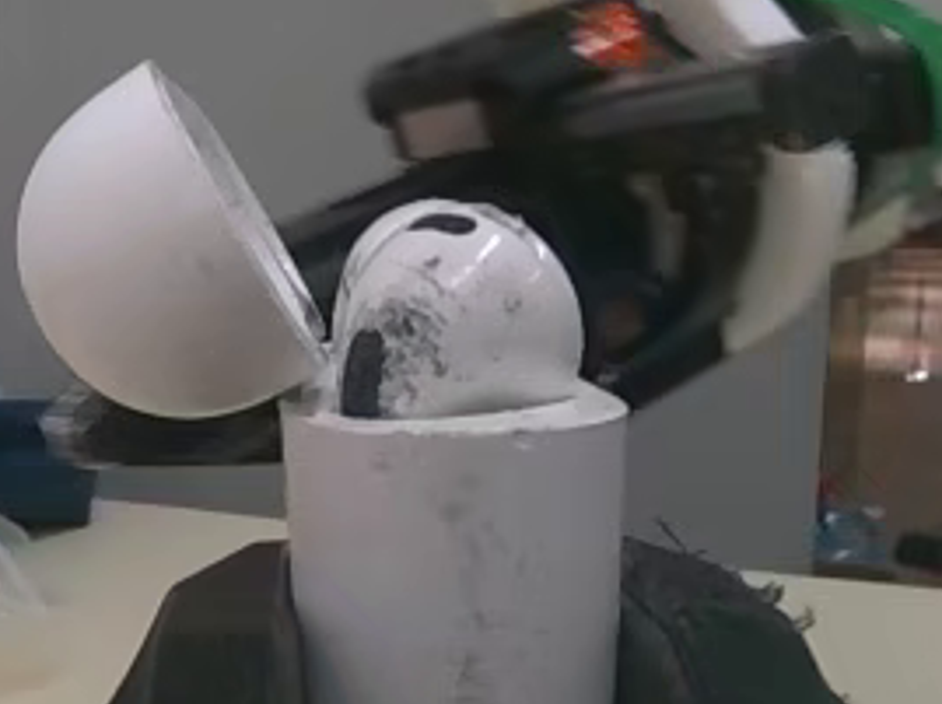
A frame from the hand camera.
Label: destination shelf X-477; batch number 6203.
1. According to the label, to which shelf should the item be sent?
The item should be sent to shelf X-477.
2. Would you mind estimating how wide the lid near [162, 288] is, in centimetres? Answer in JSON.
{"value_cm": 1.7}
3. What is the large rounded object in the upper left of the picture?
It is the open lid of a white case.
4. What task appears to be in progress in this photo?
The gripper appears to be handling an open earbud case with an earbud inside.
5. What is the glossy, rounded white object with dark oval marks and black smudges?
A white earbud
